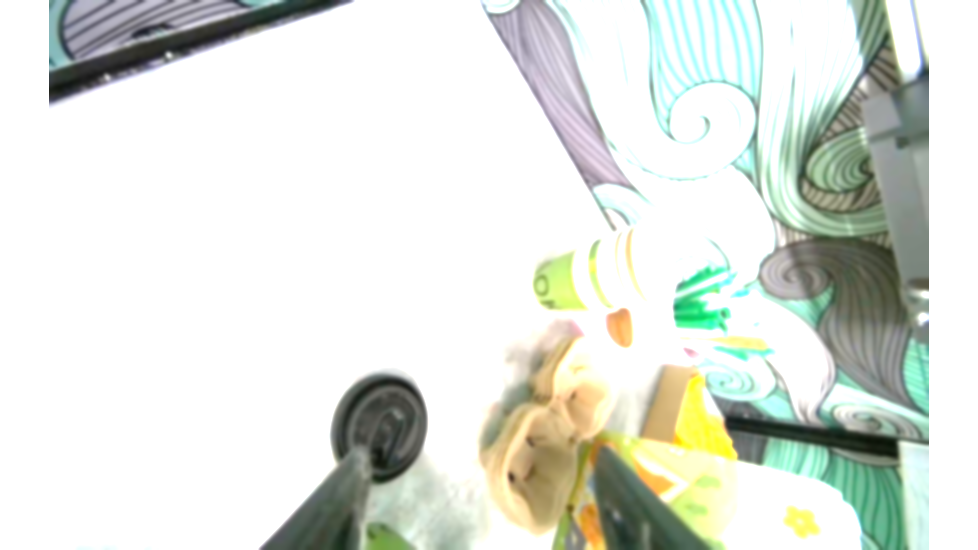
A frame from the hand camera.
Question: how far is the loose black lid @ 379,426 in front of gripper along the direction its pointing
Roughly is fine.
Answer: Approximately 14cm.

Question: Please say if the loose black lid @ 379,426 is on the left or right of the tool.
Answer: Left.

